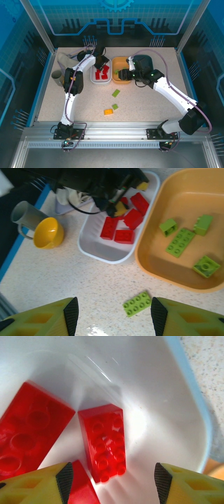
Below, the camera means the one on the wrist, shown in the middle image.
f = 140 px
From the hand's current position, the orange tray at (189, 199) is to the right.
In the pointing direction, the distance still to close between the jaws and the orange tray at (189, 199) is 28.5 centimetres.
